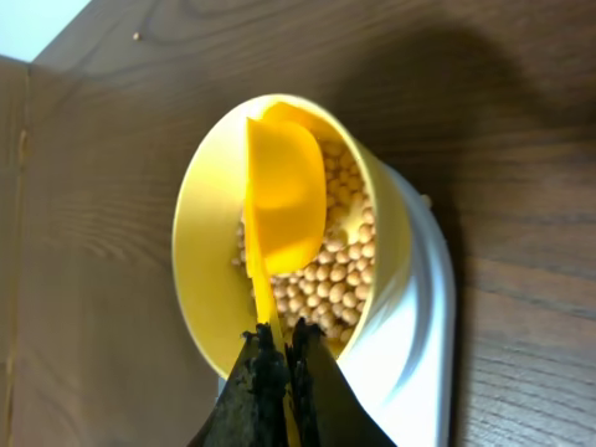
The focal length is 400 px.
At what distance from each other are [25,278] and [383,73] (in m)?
0.770

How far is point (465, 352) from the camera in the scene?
186mm

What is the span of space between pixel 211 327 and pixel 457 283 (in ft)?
0.393

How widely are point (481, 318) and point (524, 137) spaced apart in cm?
8.0

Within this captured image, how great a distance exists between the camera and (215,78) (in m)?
0.326

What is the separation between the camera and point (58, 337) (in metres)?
0.578

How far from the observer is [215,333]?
0.657ft

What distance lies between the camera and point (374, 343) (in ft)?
0.570

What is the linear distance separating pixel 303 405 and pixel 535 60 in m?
0.171

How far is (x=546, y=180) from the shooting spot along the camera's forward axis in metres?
0.167

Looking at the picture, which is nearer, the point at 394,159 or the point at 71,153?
the point at 394,159

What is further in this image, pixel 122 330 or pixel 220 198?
pixel 122 330

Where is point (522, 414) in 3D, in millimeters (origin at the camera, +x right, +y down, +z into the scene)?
(92, 78, 170)

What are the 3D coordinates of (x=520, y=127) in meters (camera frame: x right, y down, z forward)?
(0.093, -0.040, 0.174)

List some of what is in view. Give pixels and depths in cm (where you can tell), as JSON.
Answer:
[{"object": "beans", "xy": [330, 288], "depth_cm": 18.2}, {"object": "scoop", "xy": [284, 204]}]

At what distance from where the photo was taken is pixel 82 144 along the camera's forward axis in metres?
0.537

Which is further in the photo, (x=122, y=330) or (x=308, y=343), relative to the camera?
(x=122, y=330)

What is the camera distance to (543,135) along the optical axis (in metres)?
0.168
